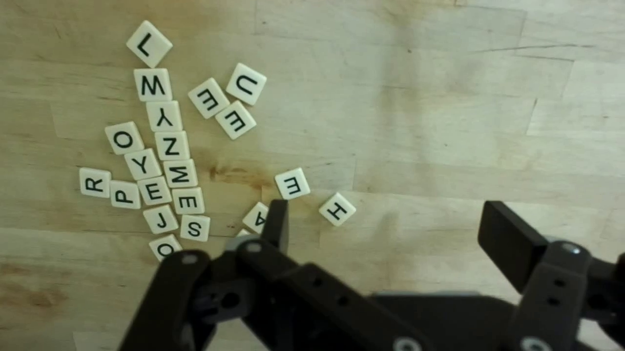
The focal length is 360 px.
need width of the tile at (124, 139) ~2.0 centimetres
